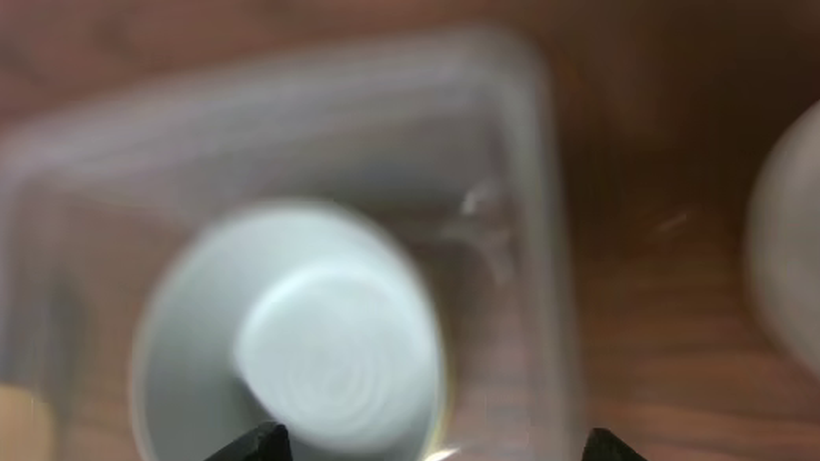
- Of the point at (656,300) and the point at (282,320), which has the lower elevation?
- The point at (656,300).
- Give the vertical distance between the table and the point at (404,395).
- Roughly 3.2 centimetres.
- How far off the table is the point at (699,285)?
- Roughly 0.0 centimetres.
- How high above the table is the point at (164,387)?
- Roughly 5.8 centimetres.
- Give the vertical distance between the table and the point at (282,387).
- Roughly 3.5 centimetres.
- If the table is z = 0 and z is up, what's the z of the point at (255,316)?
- Roughly 4.3 centimetres.
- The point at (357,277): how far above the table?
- Roughly 3.7 centimetres.
